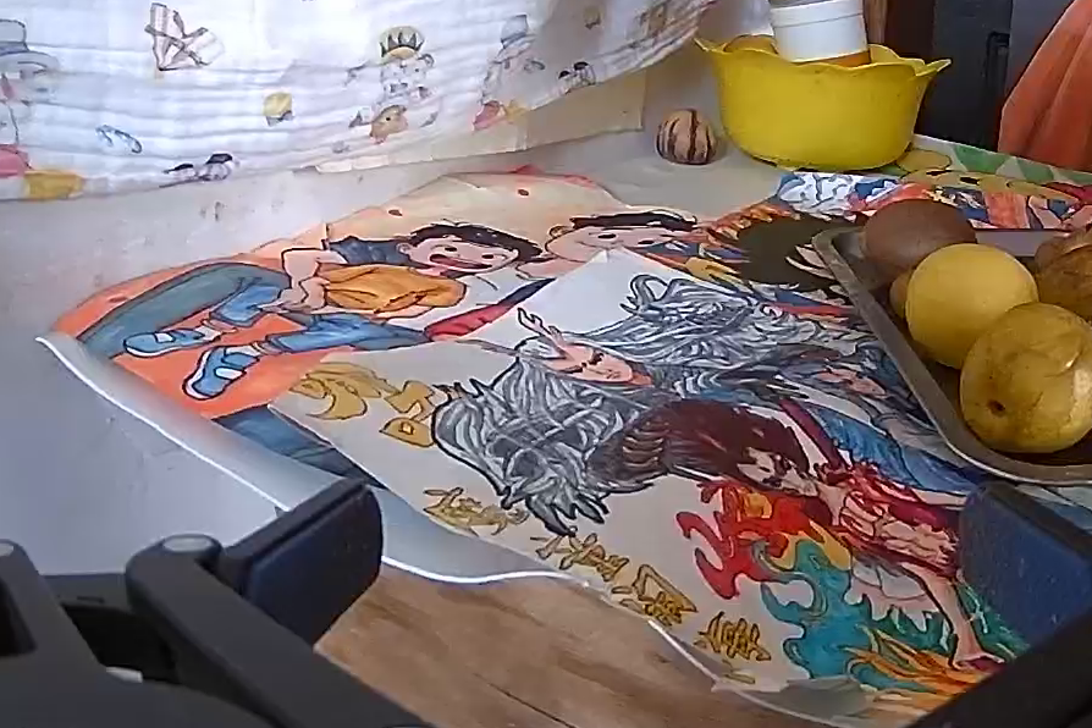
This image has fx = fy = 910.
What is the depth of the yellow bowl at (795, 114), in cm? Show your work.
Physical span ≈ 16.8 cm
Opposite edges: (718, 95), (918, 114)
Span in the image = sqrt((918 - 718)^2 + (114 - 95)^2) = 201 px
Depth = focal length * physical span / span in the image = 910 * 16.8 / 201 = 76.1 cm
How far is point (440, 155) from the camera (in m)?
0.532
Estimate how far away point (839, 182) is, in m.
0.667
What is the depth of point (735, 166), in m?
0.755
